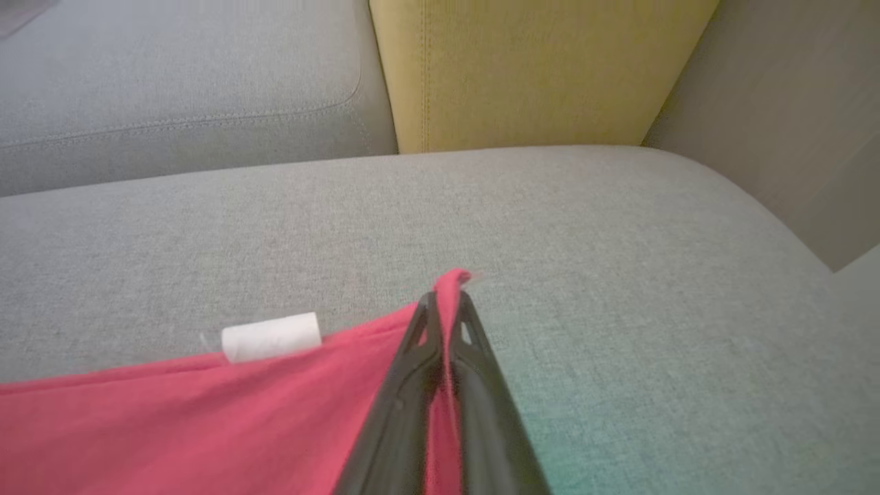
After flipping this image so top swaps with bottom, is the small white tag at (x=273, y=337) on the left or right?
Options: right | left
left
Where, right or left, would the small white tag at (x=273, y=337) be in a left-right mirrored copy of the picture?
Options: left | right
right
